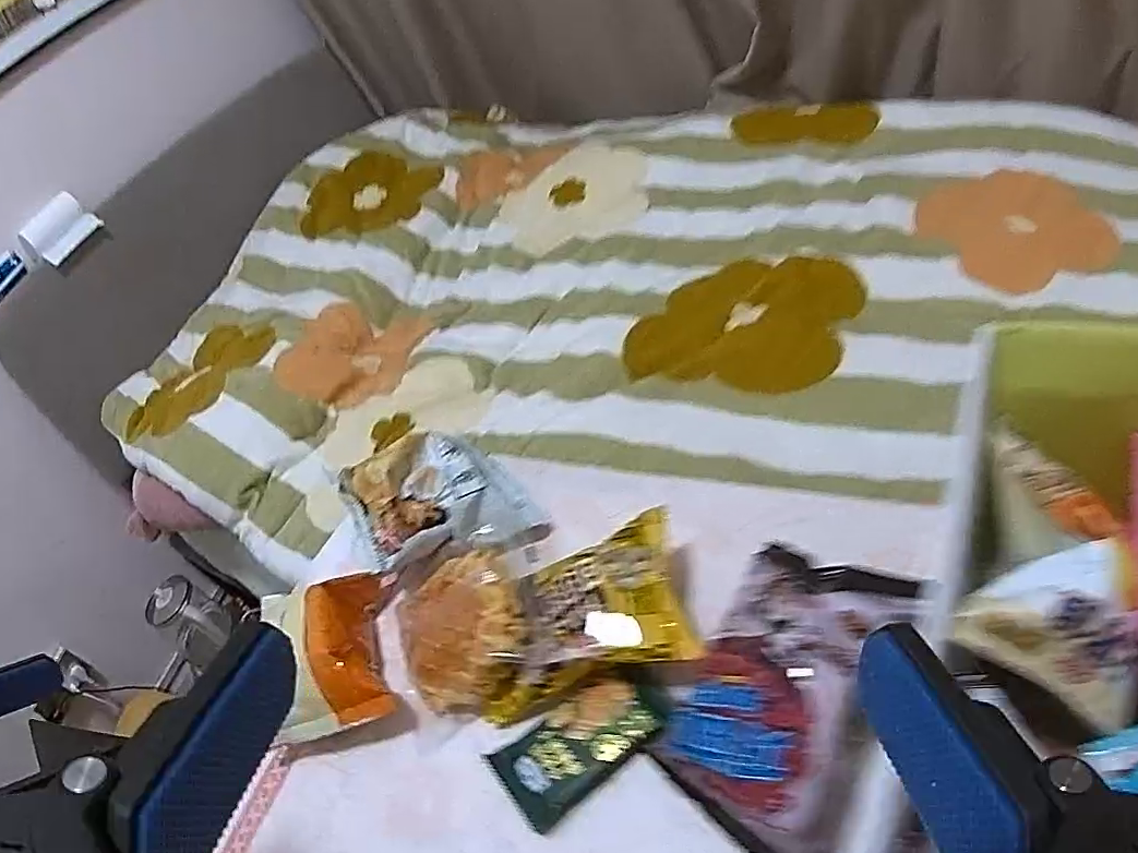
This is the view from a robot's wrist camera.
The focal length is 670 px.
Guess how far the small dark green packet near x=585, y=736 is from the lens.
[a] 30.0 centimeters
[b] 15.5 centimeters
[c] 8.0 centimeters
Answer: a
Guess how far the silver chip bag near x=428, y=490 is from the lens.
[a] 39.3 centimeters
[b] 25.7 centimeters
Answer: a
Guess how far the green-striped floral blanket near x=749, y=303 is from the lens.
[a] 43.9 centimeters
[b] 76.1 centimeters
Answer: b
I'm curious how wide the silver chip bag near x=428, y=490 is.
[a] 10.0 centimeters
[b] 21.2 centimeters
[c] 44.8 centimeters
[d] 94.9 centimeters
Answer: a
